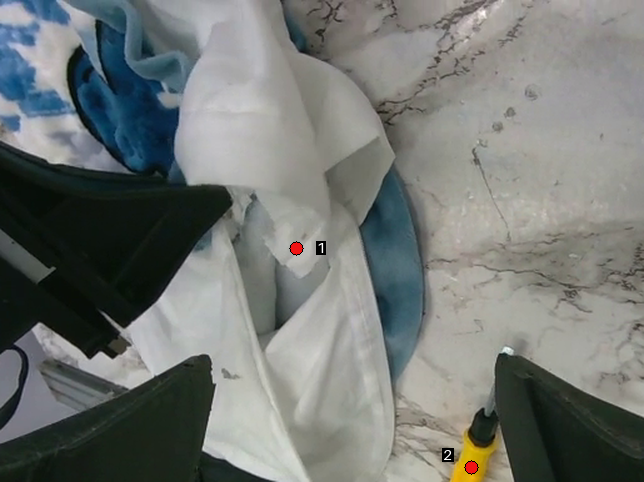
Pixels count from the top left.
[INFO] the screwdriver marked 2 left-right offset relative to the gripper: 62 millimeters to the right.
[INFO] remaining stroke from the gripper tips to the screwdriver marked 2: 28 millimeters.
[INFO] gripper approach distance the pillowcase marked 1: 87 millimeters.
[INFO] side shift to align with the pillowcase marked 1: 31 millimeters to the left.
